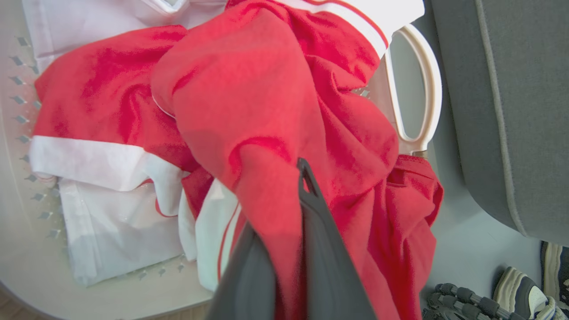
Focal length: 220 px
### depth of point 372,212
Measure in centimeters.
13.7

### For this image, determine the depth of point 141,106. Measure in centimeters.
15.8

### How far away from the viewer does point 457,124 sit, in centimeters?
39.3

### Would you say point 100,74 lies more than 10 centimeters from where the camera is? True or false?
True.

